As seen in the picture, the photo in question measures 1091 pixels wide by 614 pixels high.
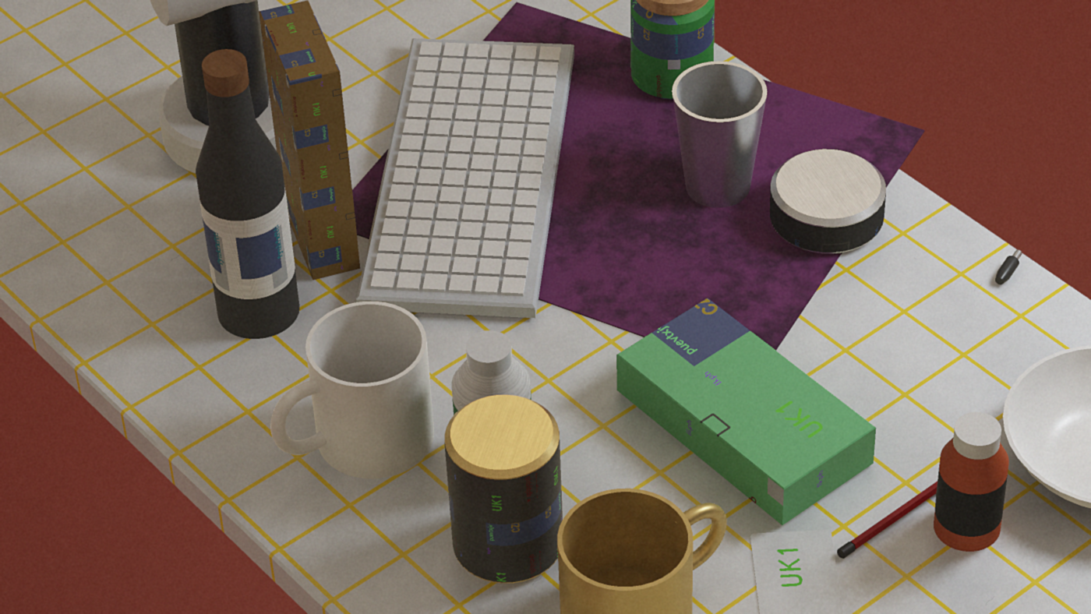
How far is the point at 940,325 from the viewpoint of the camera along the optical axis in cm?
202.8

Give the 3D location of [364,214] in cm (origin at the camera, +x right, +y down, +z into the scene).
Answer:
(-13.6, -6.9, 213.0)

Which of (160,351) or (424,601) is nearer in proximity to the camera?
(424,601)

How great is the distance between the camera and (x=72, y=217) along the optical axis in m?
2.14

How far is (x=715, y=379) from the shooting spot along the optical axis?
194.3 centimetres

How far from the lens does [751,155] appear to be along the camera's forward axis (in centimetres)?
209.6

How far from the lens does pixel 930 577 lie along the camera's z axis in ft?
6.10

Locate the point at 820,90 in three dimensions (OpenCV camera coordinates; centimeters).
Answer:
(34.9, -27.4, 358.1)

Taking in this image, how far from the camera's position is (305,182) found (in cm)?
201.5

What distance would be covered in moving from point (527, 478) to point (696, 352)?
216 millimetres

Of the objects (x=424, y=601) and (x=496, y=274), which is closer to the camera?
(x=424, y=601)

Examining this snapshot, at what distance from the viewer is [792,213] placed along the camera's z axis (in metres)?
2.07

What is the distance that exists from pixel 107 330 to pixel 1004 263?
65.3 centimetres

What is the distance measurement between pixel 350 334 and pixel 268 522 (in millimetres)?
142

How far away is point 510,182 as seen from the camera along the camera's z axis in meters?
2.12

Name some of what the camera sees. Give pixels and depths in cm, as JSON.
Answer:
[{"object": "plug", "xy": [1008, 267], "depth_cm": 205.5}, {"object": "bottle", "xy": [244, 208], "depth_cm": 195.2}]

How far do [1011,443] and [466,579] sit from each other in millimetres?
375

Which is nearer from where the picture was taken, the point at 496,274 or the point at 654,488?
the point at 654,488
